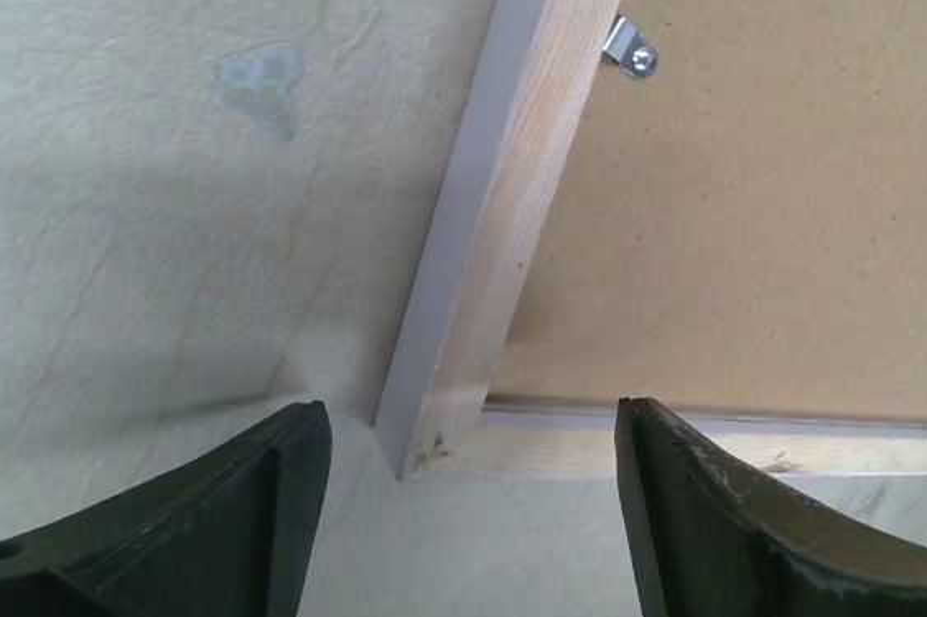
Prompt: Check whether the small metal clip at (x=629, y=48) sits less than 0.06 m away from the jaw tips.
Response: no

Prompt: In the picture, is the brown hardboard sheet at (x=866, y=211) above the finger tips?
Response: yes

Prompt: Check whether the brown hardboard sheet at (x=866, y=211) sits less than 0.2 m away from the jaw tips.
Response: yes

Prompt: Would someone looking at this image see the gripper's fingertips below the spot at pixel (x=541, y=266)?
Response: yes

